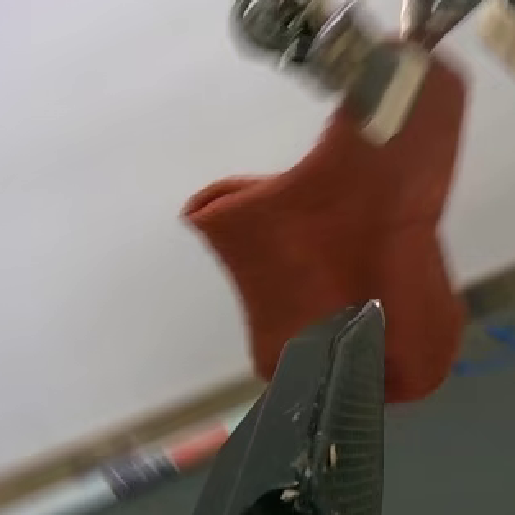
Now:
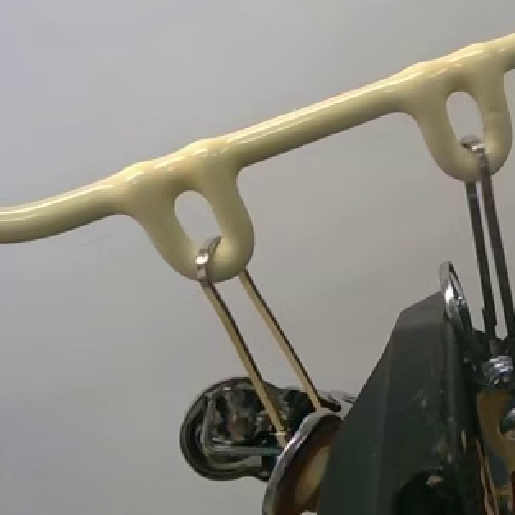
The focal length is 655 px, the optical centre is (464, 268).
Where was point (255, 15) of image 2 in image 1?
out of view
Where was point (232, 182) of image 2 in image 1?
out of view
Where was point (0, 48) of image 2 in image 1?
out of view
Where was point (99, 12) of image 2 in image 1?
out of view
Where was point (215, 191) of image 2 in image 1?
moved
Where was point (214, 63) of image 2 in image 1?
out of view
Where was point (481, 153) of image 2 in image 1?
out of view
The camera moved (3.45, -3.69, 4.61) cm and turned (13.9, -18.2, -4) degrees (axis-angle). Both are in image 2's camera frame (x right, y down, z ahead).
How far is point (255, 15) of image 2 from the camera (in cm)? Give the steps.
Same point in image 1: out of view, so can't triangulate
Depth ≈ 64.1 cm
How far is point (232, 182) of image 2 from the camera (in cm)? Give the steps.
Same point in image 1: out of view, so can't triangulate
Depth ≈ 11.1 cm
